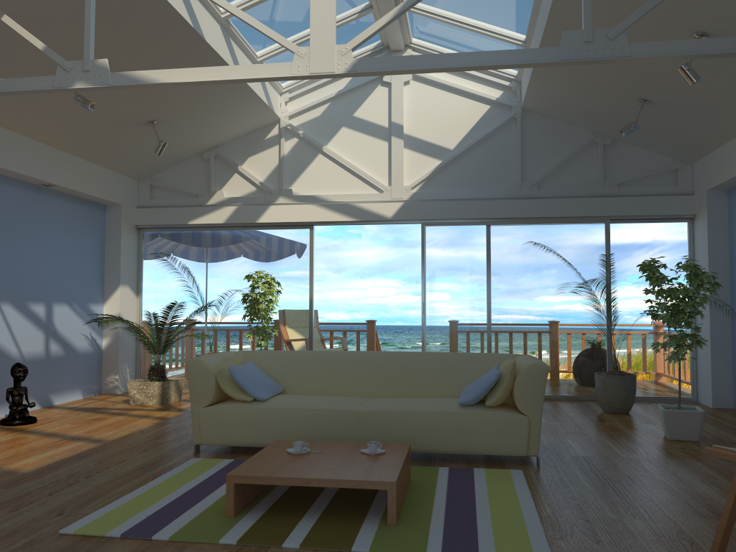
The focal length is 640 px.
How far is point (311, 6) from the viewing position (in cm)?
344

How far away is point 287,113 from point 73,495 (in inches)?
206

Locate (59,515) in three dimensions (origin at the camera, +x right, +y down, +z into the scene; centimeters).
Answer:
(-147, 114, 304)

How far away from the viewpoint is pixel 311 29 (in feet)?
11.3

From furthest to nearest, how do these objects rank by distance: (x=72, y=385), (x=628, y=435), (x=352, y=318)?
(x=352, y=318)
(x=72, y=385)
(x=628, y=435)

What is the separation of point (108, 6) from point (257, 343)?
364 cm

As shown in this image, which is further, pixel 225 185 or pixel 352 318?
pixel 352 318

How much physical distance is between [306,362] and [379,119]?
142 inches

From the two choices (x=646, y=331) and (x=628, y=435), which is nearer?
(x=628, y=435)

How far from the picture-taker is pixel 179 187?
25.3ft

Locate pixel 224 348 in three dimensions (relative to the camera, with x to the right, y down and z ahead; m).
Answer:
(-1.71, 0.87, 7.61)

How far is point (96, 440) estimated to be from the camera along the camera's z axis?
4777 mm

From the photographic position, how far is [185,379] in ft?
25.1

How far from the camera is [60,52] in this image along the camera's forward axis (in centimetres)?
482

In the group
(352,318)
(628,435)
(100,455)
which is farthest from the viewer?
(352,318)

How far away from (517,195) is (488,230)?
500mm

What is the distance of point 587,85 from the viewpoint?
590 cm

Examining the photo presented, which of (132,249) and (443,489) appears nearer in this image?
(443,489)

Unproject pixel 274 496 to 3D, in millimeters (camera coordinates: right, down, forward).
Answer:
(-484, 1145, 3312)

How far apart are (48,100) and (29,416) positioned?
2705 mm

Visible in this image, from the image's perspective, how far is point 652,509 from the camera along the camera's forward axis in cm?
315

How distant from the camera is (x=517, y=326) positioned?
7.07 m

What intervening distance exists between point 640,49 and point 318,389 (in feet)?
10.2
